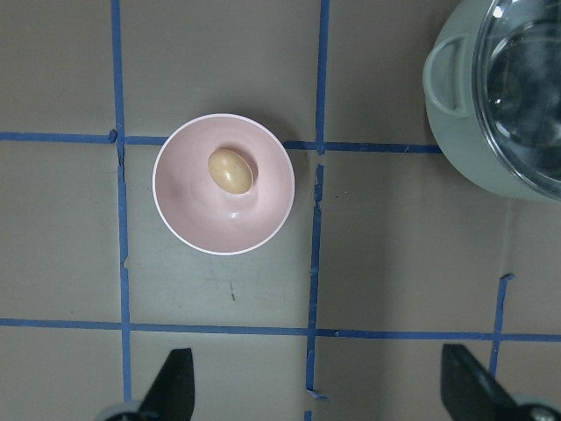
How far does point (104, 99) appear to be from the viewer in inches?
18.87

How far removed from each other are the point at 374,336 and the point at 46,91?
504mm

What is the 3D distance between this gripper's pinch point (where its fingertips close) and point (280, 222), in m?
0.282

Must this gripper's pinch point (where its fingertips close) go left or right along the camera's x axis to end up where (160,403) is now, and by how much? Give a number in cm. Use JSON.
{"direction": "left", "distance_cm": 4.6}

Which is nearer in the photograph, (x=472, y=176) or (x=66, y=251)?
(x=472, y=176)

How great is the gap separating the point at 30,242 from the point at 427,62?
50.0 centimetres

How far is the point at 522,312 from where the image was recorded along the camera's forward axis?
51.9cm

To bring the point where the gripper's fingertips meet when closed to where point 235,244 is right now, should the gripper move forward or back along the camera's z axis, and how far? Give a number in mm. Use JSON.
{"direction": "forward", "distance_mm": 294}

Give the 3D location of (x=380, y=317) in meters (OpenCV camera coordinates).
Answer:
(0.124, 0.139, 0.521)

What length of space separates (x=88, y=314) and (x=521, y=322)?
55.8 cm

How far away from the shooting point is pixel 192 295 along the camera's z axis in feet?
1.699

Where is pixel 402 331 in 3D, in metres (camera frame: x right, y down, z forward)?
(0.153, 0.157, 0.524)

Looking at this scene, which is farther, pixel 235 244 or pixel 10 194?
pixel 10 194

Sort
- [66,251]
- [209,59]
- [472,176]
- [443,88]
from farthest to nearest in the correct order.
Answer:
[66,251] > [209,59] > [472,176] > [443,88]

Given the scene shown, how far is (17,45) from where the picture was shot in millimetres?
470

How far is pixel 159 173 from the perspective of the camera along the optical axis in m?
0.433

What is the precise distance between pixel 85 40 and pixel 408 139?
395 millimetres

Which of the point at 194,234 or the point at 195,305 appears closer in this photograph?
the point at 194,234

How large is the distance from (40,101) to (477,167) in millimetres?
495

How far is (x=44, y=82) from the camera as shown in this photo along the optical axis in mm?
476

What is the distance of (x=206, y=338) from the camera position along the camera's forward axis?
1.729 feet

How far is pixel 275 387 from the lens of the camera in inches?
21.15

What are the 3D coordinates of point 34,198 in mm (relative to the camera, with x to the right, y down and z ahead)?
(-308, -14, 498)

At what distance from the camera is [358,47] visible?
46.8 cm

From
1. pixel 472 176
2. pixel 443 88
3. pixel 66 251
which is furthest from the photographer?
pixel 66 251

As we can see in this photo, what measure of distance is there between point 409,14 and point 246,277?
36.7cm

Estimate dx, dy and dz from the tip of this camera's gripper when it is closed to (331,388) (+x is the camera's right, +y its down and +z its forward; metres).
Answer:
(0.051, 0.178, 0.376)
